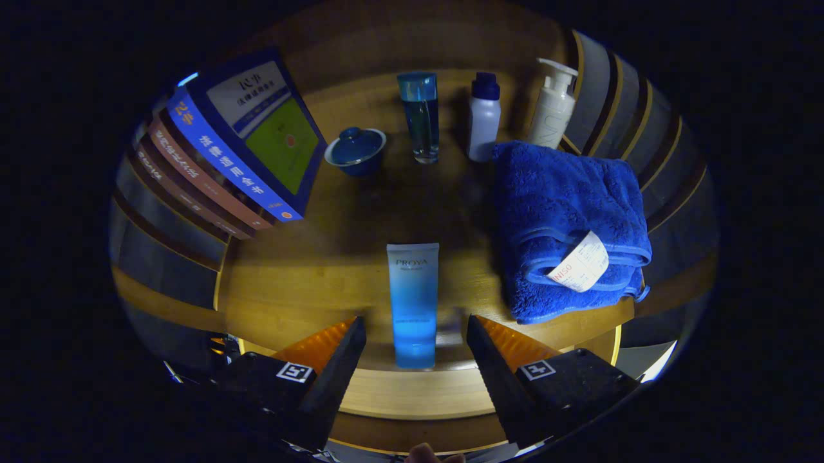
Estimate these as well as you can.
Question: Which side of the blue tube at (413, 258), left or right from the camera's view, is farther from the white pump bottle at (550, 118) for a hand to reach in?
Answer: Left

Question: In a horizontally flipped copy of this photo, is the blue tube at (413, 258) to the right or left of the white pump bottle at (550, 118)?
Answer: Right

